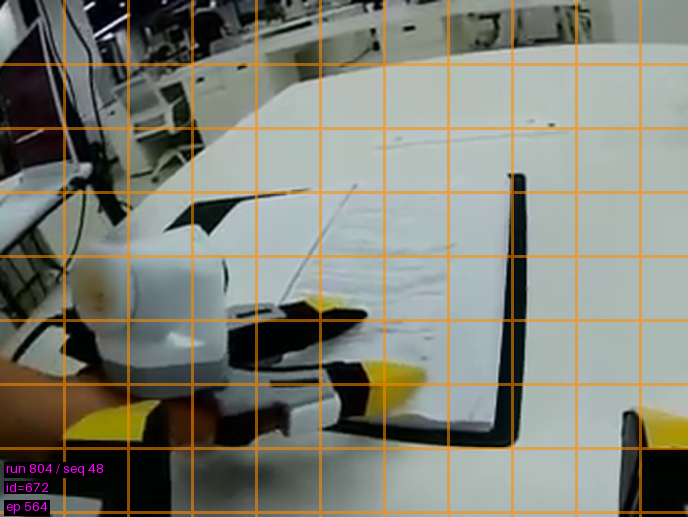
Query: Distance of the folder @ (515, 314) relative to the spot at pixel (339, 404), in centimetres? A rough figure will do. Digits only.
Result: 15
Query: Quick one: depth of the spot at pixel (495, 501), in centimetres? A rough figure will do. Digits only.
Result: 19
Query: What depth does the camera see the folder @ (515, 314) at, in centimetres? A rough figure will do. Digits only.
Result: 29
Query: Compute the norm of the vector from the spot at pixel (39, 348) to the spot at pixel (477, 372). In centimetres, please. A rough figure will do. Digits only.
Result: 52
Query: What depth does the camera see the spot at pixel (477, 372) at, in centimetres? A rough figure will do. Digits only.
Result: 25
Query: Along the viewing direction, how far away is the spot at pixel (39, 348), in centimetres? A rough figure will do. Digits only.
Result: 44
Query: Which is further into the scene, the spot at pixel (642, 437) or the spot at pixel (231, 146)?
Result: spot at pixel (231, 146)
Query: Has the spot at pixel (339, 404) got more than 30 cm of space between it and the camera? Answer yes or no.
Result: No.
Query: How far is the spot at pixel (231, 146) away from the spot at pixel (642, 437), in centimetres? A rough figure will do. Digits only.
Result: 88
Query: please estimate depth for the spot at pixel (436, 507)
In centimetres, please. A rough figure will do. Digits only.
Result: 20
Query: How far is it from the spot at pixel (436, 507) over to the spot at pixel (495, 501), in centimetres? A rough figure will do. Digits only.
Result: 3
